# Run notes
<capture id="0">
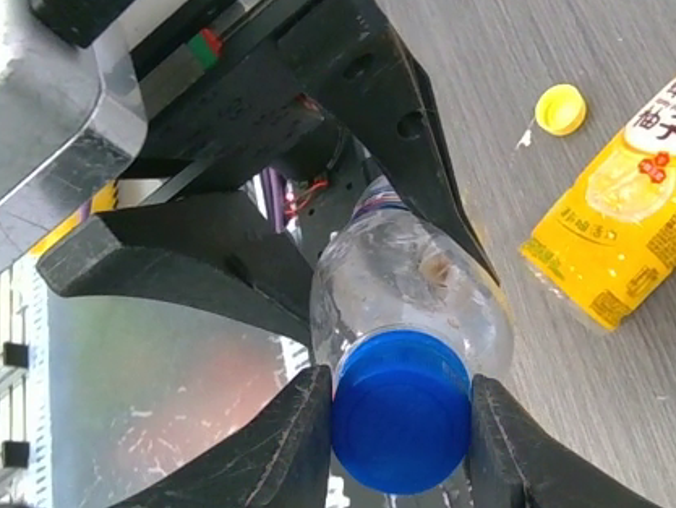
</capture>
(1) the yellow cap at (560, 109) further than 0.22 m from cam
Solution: yes
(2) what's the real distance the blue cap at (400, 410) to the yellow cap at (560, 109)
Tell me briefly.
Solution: It comes to 0.351 m.
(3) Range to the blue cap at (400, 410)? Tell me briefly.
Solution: Close to 0.135 m.
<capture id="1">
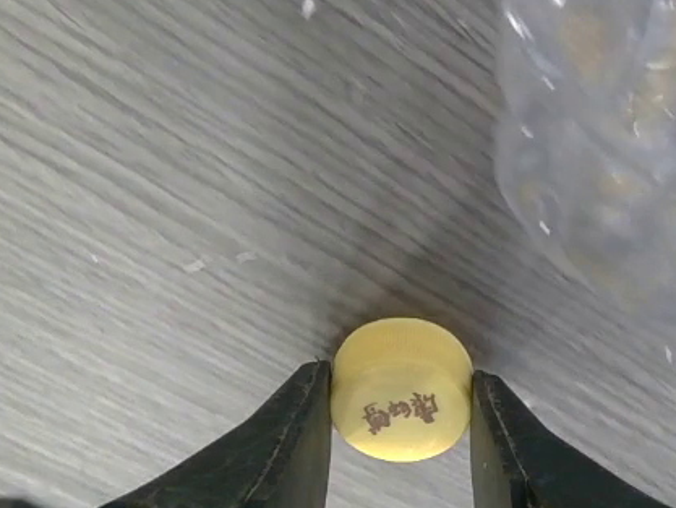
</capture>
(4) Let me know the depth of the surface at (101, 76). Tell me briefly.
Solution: Looks like 0.128 m.
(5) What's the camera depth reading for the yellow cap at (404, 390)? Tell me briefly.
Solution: That's 0.133 m.
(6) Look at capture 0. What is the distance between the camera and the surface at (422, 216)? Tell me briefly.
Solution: Somewhere near 0.200 m.
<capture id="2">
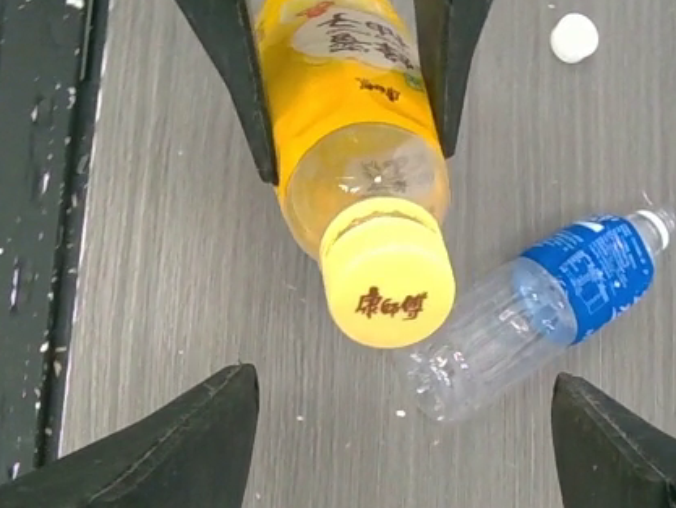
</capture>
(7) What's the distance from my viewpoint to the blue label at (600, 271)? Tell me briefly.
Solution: Somewhere near 0.407 m.
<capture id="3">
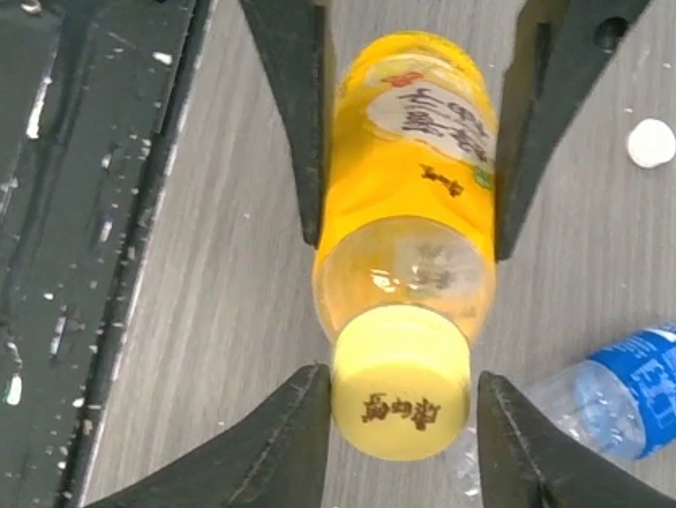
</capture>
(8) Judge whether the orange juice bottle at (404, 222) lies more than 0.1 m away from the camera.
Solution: yes
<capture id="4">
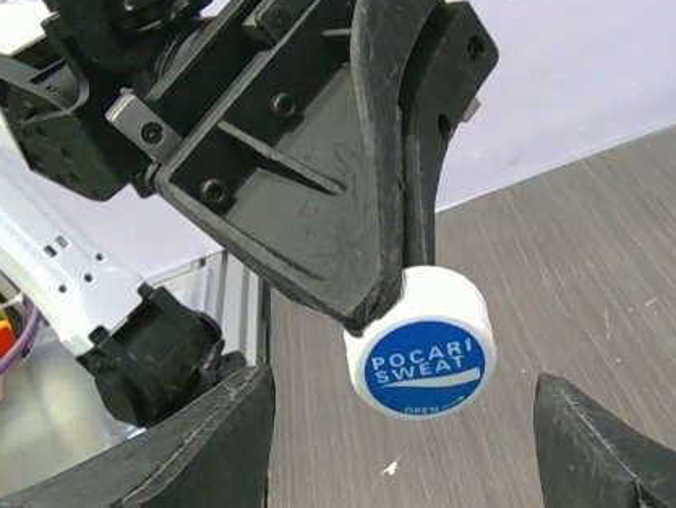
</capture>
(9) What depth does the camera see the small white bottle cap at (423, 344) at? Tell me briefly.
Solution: Its depth is about 0.136 m.
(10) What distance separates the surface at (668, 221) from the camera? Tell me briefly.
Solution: Its depth is about 0.612 m.
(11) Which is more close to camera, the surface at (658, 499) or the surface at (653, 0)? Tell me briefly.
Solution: The surface at (658, 499) is closest.
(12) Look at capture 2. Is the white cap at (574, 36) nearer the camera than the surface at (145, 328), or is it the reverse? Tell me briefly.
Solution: The nearer one is the surface at (145, 328).
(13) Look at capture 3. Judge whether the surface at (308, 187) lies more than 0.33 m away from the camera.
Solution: no
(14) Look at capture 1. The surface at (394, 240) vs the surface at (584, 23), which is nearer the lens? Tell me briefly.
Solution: That's the surface at (584, 23).
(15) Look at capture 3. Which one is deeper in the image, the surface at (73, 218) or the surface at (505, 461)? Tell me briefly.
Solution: My answer is the surface at (73, 218).
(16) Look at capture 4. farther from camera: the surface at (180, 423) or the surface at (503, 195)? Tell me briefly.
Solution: The surface at (503, 195) lies farther out.
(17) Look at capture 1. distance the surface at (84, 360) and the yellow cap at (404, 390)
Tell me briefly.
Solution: Estimated: 0.075 m.
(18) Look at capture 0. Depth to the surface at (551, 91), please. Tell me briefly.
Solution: Approximately 0.444 m.
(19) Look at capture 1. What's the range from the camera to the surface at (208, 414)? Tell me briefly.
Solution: Estimated at 0.167 m.
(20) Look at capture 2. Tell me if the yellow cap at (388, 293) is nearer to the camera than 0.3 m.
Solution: yes
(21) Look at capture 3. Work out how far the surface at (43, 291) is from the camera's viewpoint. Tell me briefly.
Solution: Estimated at 0.371 m.
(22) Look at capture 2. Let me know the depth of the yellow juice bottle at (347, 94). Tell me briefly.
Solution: Roughly 0.205 m.
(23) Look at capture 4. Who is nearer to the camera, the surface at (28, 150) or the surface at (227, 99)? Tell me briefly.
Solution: The surface at (227, 99), it seems.
